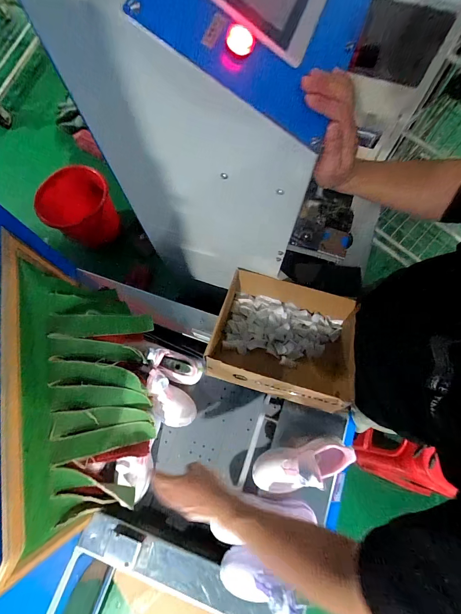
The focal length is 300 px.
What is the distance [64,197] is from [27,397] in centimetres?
105.9

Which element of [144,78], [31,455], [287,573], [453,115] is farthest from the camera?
[453,115]

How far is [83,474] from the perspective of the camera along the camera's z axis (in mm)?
582

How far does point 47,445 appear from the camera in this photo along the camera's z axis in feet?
1.803

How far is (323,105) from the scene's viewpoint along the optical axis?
360 mm

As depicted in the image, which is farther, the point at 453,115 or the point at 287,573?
the point at 453,115

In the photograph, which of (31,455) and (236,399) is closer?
(31,455)

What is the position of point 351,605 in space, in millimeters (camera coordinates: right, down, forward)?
(134, 333, 329)

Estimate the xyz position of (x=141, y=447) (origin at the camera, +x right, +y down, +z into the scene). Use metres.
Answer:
(-0.194, 0.307, 0.647)

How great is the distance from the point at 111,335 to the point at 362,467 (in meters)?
1.169

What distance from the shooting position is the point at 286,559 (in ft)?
1.282

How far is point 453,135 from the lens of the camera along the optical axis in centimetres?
112.5

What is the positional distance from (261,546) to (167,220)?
1.982 ft

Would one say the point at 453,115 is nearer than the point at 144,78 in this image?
No

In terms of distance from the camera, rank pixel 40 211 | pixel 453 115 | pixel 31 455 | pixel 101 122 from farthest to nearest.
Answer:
pixel 40 211 > pixel 453 115 > pixel 31 455 > pixel 101 122

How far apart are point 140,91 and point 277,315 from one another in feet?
1.808

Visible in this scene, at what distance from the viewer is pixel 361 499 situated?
3.673 feet

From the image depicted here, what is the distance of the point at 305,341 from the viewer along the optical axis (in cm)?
75.8

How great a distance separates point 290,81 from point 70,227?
134.2cm

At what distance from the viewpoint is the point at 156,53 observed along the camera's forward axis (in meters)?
0.306

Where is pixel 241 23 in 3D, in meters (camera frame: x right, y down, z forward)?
(0.012, -0.314, 0.327)

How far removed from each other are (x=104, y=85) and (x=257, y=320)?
0.560 meters

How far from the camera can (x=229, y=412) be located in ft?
2.546
